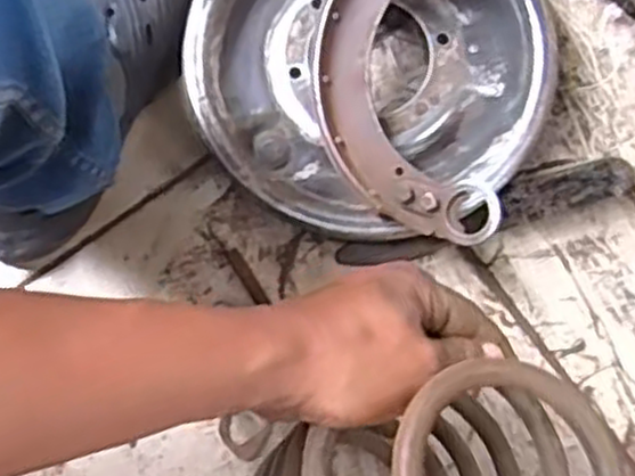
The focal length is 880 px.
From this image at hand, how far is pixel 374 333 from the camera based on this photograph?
0.37 metres

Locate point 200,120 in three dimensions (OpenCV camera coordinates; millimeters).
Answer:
(-86, -87, 643)

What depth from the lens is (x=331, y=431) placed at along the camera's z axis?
1.252 feet

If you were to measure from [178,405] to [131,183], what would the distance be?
0.36 m

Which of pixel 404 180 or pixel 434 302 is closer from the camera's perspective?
pixel 434 302

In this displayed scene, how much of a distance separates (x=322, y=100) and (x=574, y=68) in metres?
0.22

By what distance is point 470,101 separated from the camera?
647mm

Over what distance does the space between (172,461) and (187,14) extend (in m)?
0.33

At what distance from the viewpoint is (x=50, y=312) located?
310mm

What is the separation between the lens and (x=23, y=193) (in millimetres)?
558

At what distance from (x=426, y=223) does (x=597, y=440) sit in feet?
0.82

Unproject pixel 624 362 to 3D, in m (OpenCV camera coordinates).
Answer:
(0.230, 0.094, 0.658)

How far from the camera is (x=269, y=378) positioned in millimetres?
351

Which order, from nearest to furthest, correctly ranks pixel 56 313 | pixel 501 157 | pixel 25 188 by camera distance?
pixel 56 313 < pixel 25 188 < pixel 501 157

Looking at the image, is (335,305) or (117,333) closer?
(117,333)

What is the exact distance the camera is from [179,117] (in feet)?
2.23

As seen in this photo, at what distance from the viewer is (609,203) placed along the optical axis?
2.227 ft

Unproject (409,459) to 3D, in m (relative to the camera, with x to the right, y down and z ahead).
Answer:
(0.037, 0.088, 0.351)

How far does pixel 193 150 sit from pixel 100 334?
37.9cm

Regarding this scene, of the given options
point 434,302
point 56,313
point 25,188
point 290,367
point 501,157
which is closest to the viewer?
point 56,313

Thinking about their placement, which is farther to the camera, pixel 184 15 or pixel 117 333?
pixel 184 15

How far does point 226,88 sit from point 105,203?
12.7cm

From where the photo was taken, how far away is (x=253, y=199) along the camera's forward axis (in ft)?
2.21
